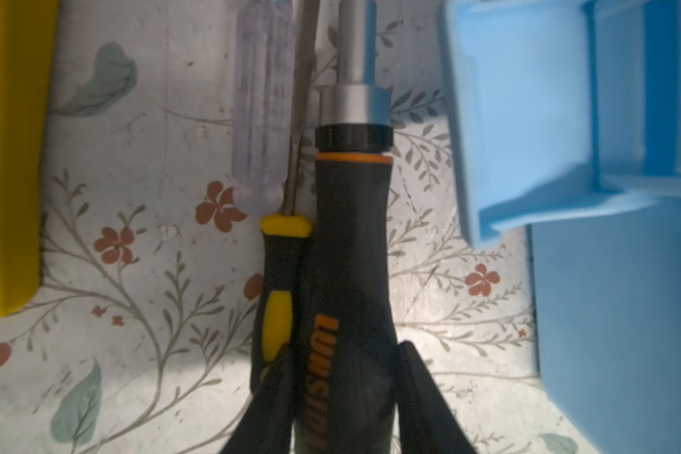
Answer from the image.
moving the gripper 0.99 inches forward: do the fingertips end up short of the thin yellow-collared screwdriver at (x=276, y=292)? no
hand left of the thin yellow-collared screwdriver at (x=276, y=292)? no
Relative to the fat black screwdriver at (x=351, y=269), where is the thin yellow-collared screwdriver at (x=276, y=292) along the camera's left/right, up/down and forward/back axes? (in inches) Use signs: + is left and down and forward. [0.9, 0.4, 0.5]
